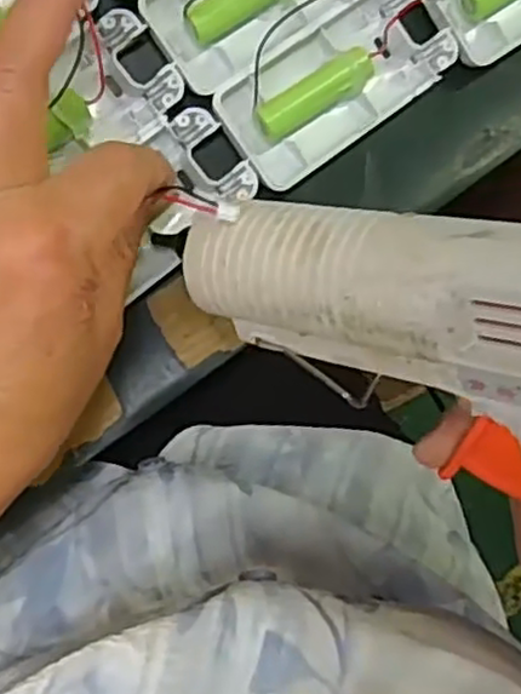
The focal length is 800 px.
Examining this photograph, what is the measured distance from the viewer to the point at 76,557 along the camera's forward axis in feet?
1.104

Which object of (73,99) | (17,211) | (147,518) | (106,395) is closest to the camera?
(17,211)

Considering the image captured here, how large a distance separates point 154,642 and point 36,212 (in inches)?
4.94

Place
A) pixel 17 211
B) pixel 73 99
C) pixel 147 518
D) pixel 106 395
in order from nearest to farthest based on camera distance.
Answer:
pixel 17 211, pixel 73 99, pixel 106 395, pixel 147 518

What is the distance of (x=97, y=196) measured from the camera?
0.227m

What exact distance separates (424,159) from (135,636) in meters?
0.205

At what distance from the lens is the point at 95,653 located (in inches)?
9.22

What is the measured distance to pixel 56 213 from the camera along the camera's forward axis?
21.8 cm

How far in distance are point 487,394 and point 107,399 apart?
0.142 meters

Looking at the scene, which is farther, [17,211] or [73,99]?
[73,99]

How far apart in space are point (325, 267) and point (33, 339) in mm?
85

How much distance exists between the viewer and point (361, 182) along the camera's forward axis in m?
0.318

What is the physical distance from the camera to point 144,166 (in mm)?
243

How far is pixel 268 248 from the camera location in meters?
0.243

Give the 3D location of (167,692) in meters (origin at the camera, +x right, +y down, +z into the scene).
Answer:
(-0.027, 0.097, 0.244)

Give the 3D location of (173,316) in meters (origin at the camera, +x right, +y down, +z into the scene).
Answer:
(-0.033, -0.012, 0.307)

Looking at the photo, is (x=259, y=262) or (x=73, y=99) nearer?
(x=259, y=262)

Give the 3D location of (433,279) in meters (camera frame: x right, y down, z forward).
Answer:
(0.044, -0.018, 0.212)

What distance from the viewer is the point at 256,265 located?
24.4 centimetres

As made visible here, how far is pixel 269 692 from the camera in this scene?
0.840 feet

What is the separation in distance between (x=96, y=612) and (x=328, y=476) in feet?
0.400

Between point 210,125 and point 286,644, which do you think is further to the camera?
point 210,125

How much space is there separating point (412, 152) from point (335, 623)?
176 mm
